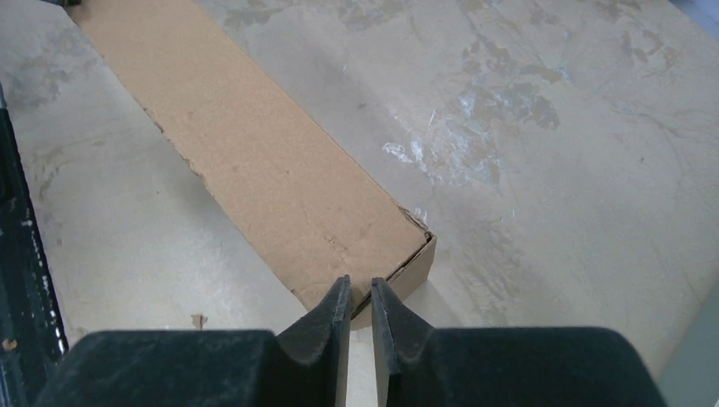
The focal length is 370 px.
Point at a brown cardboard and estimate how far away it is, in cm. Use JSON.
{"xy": [323, 224], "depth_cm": 16.0}
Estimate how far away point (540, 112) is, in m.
0.36
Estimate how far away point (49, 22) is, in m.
0.48
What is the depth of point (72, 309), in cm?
36.3
